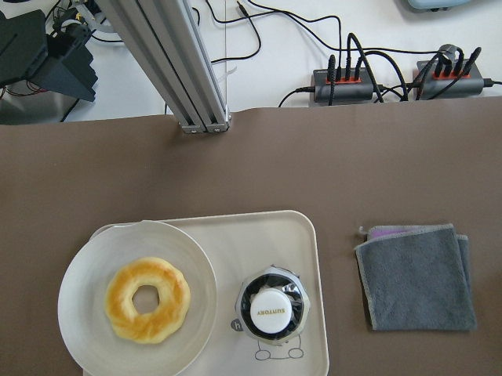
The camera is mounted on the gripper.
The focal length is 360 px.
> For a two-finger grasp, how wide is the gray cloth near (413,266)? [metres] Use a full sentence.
The physical width of the gray cloth near (413,266) comes out to 0.13 metres.
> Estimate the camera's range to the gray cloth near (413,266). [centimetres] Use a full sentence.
The estimated depth of the gray cloth near (413,266) from the camera is 45 centimetres.
